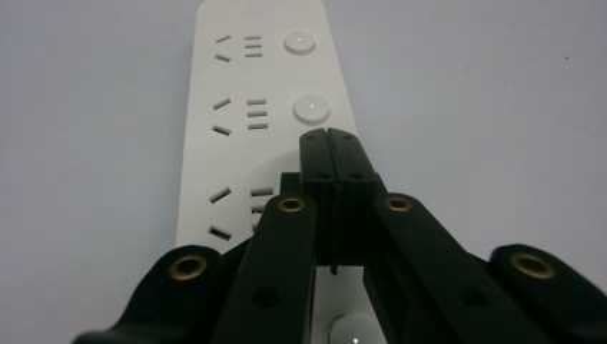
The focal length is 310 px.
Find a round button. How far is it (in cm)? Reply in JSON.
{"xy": [311, 109], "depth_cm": 12.5}
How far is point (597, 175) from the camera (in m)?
0.15
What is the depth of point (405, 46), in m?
0.20
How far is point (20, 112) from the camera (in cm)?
16.6
